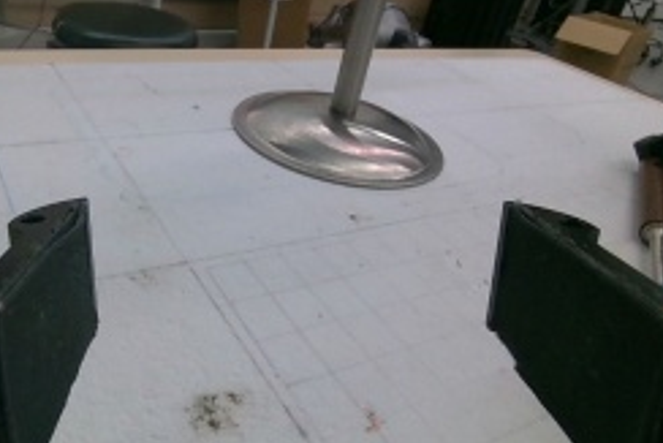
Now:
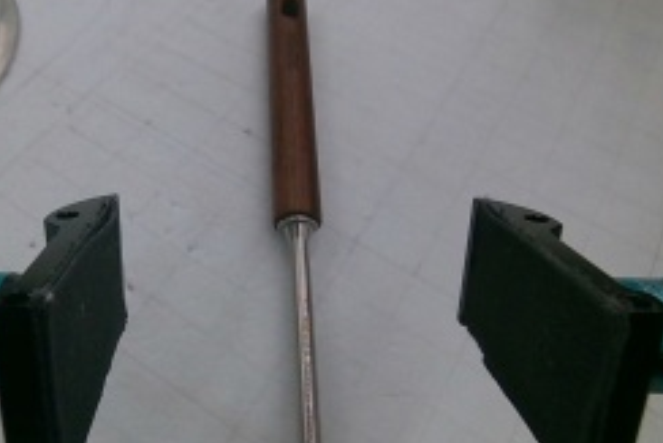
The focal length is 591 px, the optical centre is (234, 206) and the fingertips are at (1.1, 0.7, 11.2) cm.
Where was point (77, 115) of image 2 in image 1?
[480, 211]
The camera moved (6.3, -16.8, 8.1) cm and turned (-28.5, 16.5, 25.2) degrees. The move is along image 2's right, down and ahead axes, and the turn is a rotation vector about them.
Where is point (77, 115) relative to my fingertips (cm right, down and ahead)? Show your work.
Match in image 1: (480, 211)
Lens distortion: small
Corrected for the turn = (480, 211) rotated by (28.5, -16.5, -25.2) degrees = (231, -172)
Disparity in y = -172 - 115 = -287 px
Pixels from centre = -172 - 206 = -378 px
Depth = (focal length × move down - pixels from centre × move ahead) / disparity = (591 × (-16.8) - (-378) × 8.1) / (-287) = (-9928.8 - (-3061.8)) / (-287) = -6867 / (-287) = 23.9 cm
Right of the camera = (x - centre x) × depth / focal length = (77 - 234) × 23.9 / 591 = -6.3 cm
Down from the camera = (y - centre y) × depth / focal length = (115 - 206) × 23.9 / 591 = -3.7 cm
From the fingertips = (right, down, depth) - fingertips = (-6.3, -3.7, 23.9) - (1.1, 0.7, 11.2) = (-7.4, -4.4, 12.7) cm
Is that point where the fingertips would close? no
